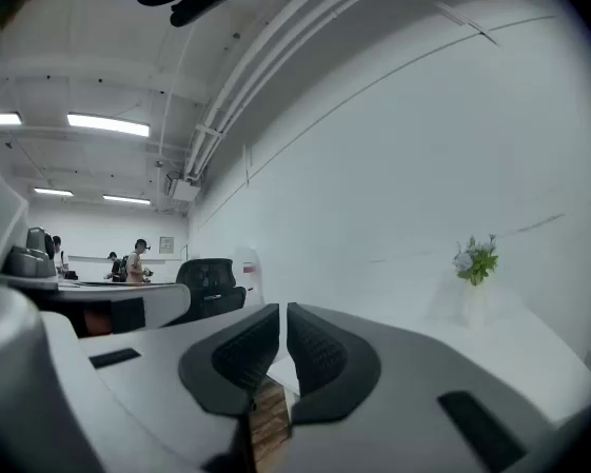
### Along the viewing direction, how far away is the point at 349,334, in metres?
0.070 metres

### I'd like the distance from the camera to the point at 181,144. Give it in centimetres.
214.7 centimetres

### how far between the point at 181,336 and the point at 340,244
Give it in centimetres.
88.8 centimetres

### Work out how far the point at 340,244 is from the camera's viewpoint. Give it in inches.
35.0 inches

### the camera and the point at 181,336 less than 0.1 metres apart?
Yes

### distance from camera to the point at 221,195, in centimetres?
224.3 centimetres

